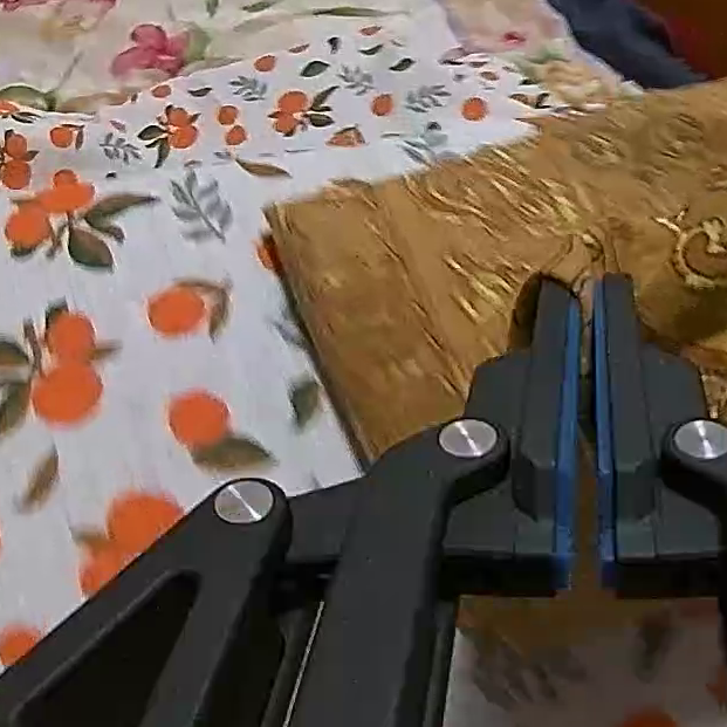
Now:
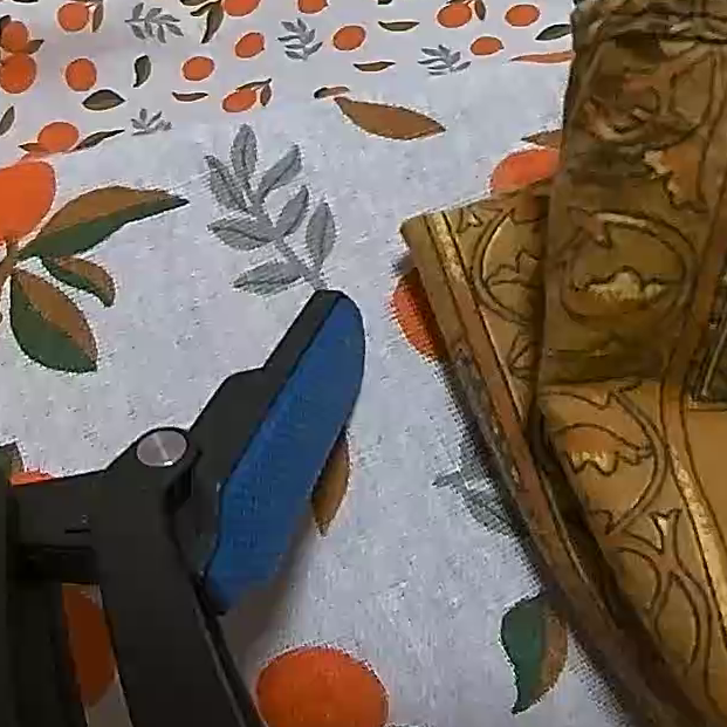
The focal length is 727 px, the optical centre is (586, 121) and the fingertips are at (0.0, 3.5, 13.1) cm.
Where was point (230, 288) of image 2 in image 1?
[180, 237]
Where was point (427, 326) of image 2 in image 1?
[273, 258]
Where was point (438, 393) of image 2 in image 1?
[274, 286]
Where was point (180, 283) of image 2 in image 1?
[156, 234]
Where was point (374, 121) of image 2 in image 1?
[260, 171]
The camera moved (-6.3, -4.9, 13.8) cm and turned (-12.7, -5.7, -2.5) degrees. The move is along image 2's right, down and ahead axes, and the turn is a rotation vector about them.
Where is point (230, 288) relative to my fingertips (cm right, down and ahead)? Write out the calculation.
Match in image 1: (180, 237)
Lens distortion: noticeable, but triangulation still works here
With the camera's turn undone = (180, 237) rotated by (12.7, 5.7, 2.5) degrees = (272, 58)
Parallax in y = 58 − 288 = -230 px
Pixels from centre = 58 − 121 = -63 px
Depth = (focal length × move down − pixels from centre × move ahead) ÷ parallax = (727 × (-4.9) − (-63) × 13.8) ÷ (-230) = (-3562.3 − (-869.4)) ÷ (-230) = -2692.9 ÷ (-230) = 11.7 cm
Right of the camera ≈ -6.4 cm
Down from the camera ≈ 3.0 cm
Offset = (right, down, depth) − fingertips = (-6.4, 3.0, 11.7) − (0.0, 3.5, 13.1) = (-6.4, -0.5, -1.4) cm
Would the fingertips close on that exact spot? no
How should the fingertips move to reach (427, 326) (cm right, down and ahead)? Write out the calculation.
Match in image 1: (273, 258)
Lens distortion: noticeable, but triangulation still works here
With the camera's turn undone = (273, 258) rotated by (12.7, 5.7, 2.5) degrees = (358, 82)
Parallax in y = 82 − 326 = -244 px
Pixels from centre = 82 − 121 = -39 px
Depth = (focal length × move down − pixels from centre × move ahead) ÷ parallax = (727 × (-4.9) − (-39) × 13.8) ÷ (-244) = (-3562.3 − (-538.2)) ÷ (-244) = -3024.1 ÷ (-244) = 12.4 cm
Right of the camera ≈ -2.8 cm
Down from the camera ≈ 3.7 cm
Offset = (right, down, depth) − fingertips = (-2.8, 3.7, 12.4) − (0.0, 3.5, 13.1) = (-2.8, 0.2, -0.7) cm
Would the fingertips close on that exact spot? maybe
